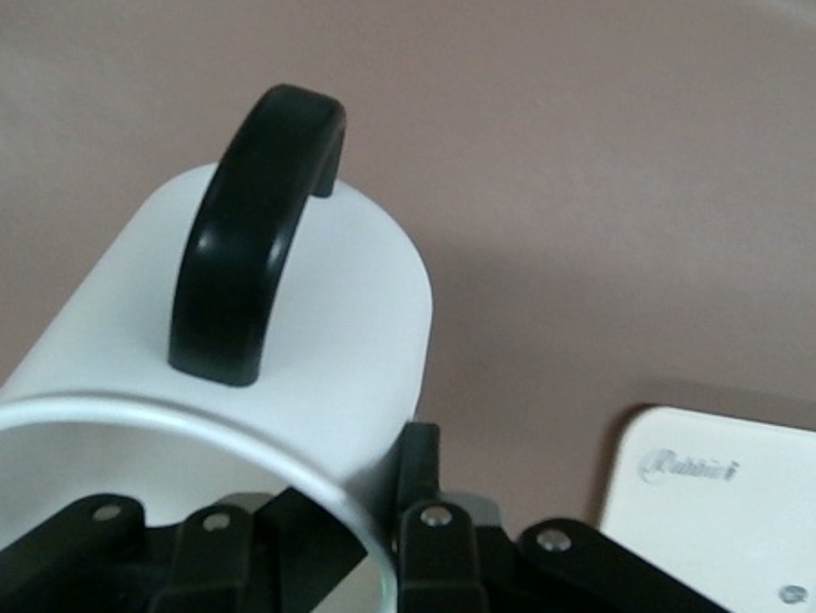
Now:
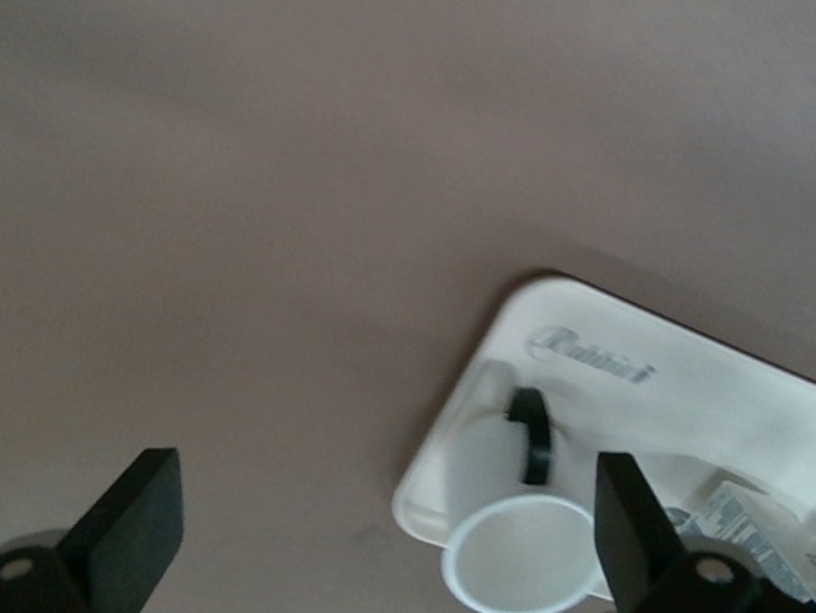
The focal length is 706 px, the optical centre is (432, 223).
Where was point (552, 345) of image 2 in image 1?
[658, 467]
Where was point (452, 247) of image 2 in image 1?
[566, 407]
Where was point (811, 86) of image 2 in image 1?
[774, 218]
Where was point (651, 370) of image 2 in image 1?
[736, 465]
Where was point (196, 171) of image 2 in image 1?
hidden
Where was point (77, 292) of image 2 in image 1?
hidden
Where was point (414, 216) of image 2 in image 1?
[534, 390]
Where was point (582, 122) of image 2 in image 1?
[636, 284]
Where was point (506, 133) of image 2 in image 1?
[586, 306]
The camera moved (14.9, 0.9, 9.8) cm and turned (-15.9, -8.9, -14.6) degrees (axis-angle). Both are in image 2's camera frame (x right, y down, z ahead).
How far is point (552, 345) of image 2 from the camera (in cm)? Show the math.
In image 1: (658, 467)
Lens distortion: small
Corrected for the turn = (658, 467) rotated by (15.9, 8.9, 14.6) degrees = (720, 333)
Shift in x = 720 - 552 = 168 px
Pixels from centre = 720 - 432 = 288 px
Depth = (focal length * move right - pixels from centre * move ahead) / shift = (706 * 14.9 - 288 * 9.8) / 168 = (10519.4 - 2822.4) / 168 = 7697 / 168 = 45.8 cm
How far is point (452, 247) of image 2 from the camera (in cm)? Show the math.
In image 1: (566, 407)
Lens distortion: small
Corrected for the turn = (566, 407) rotated by (15.9, 8.9, 14.6) degrees = (649, 253)
Shift in x = 649 - 452 = 197 px
Pixels from centre = 649 - 432 = 217 px
Depth = (focal length * move right - pixels from centre * move ahead) / shift = (706 * 14.9 - 217 * 9.8) / 197 = (10519.4 - 2126.6) / 197 = 8392.8 / 197 = 42.6 cm
